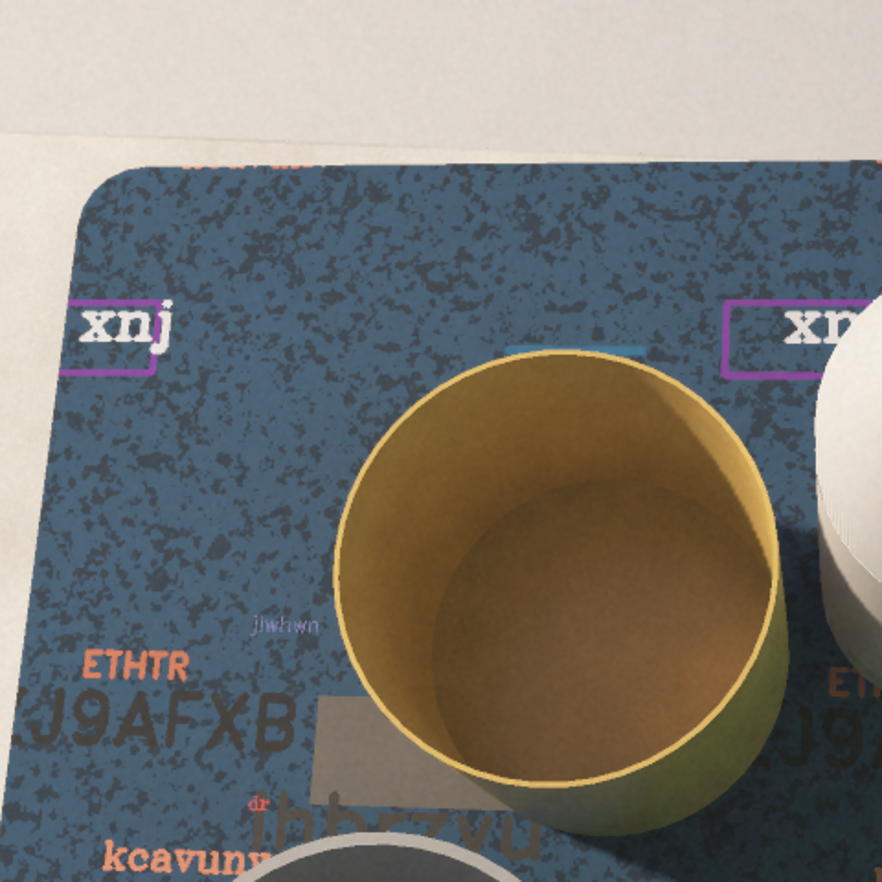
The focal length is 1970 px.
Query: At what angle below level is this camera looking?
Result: 70 degrees
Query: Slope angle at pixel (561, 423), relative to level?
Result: 90 degrees
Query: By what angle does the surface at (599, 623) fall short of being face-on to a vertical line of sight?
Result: 0 degrees
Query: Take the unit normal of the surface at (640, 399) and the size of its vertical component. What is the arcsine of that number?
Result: 0 degrees
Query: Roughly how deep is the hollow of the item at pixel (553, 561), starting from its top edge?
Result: 9.1cm
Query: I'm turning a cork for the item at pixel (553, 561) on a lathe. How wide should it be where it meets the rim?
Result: 8.4cm
